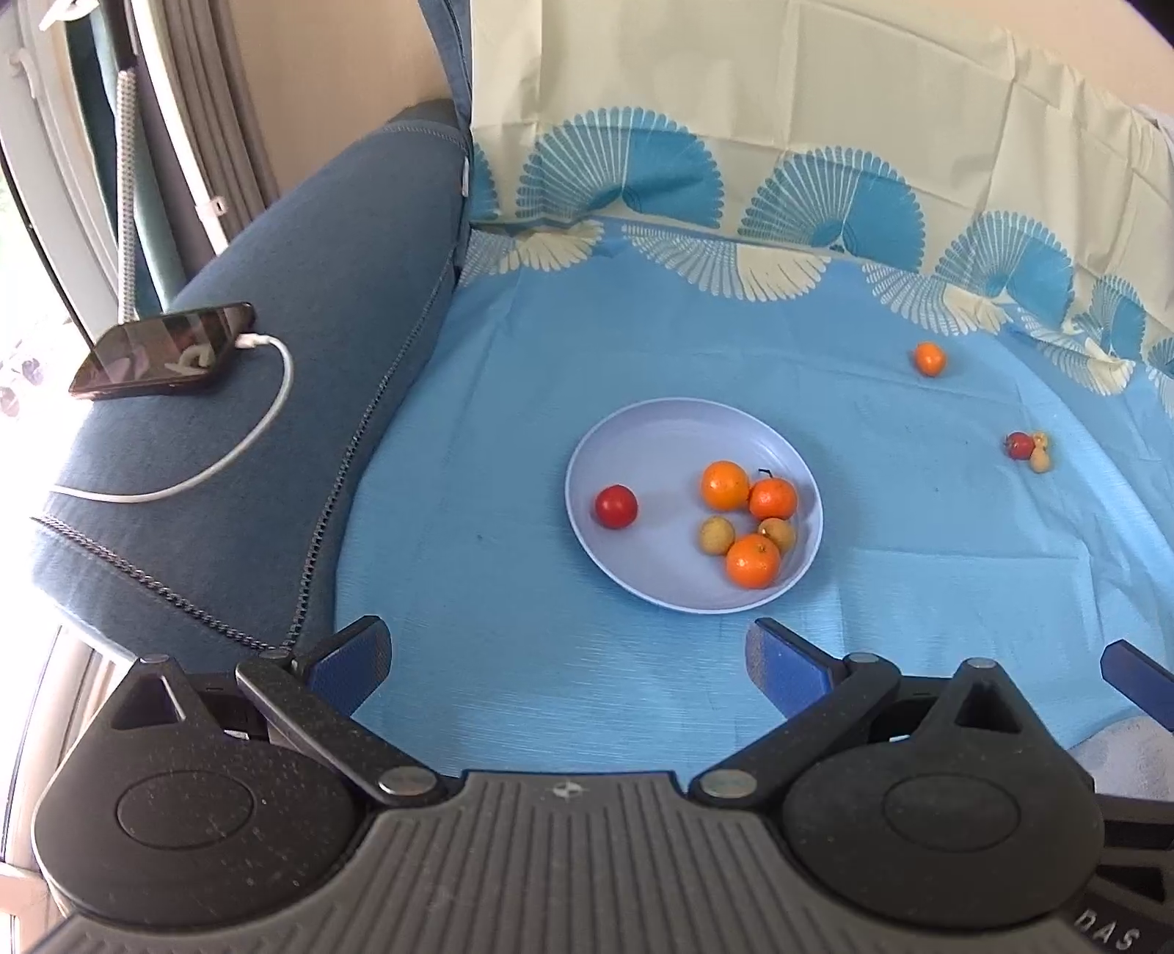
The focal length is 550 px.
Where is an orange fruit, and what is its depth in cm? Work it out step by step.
Location: (723, 481)
Opposite edges: (724, 460), (724, 510)
Apparent size = 510 - 460 = 50 px
Actual size ~ 3.7 cm
Depth = focal length * actual size / apparent size = 550 * 3.7 / 50 = 40.7 cm
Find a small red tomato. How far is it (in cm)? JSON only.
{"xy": [617, 505], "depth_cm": 38.7}
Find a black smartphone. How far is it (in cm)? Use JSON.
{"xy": [165, 352], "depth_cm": 27.8}
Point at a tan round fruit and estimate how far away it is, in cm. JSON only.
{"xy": [715, 538], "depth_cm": 37.4}
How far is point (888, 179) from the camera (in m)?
0.53
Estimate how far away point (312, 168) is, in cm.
79.6
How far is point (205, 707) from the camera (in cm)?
7.0
